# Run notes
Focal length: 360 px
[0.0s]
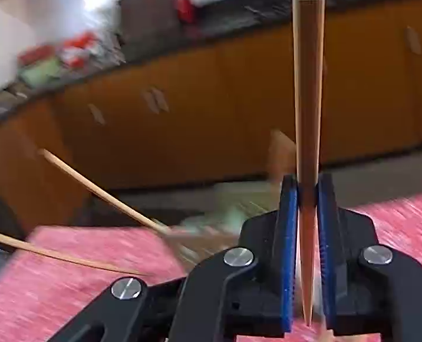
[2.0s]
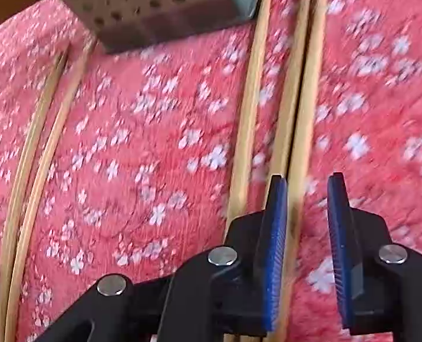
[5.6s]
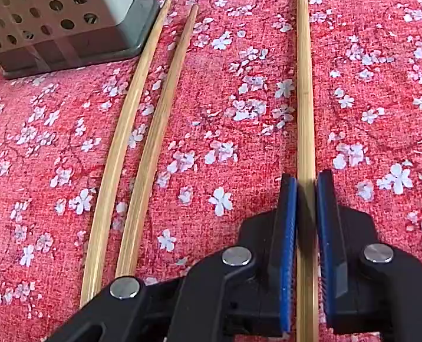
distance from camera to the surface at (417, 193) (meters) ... 0.1
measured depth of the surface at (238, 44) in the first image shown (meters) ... 1.4
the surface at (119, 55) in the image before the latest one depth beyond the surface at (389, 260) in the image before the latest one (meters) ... 0.2
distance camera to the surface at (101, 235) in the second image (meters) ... 0.2
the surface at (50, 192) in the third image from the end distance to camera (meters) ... 1.9
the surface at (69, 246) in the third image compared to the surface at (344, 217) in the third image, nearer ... surface at (344, 217) in the third image
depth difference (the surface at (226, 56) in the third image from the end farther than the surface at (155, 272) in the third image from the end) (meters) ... 1.0
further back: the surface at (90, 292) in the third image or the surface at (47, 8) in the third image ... surface at (47, 8) in the third image
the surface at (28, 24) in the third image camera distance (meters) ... 0.2
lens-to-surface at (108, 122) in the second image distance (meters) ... 0.2
